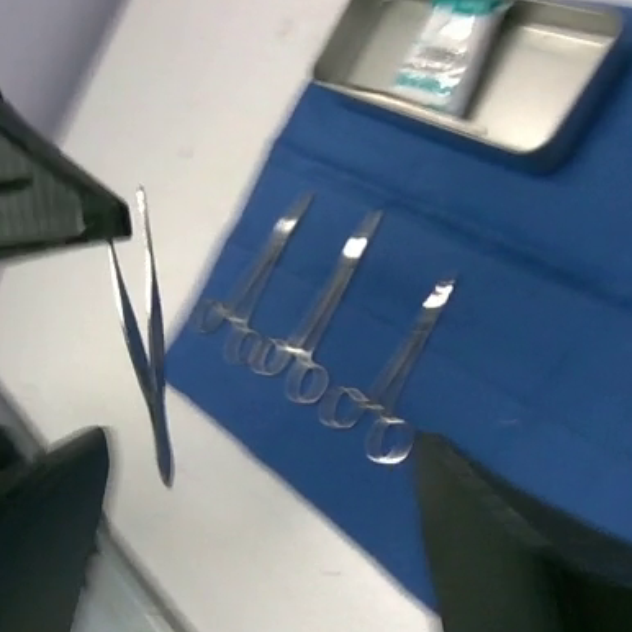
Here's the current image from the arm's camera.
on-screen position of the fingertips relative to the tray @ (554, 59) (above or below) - below
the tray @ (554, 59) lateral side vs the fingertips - right
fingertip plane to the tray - 31.3 cm
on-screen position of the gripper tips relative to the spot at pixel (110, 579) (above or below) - above
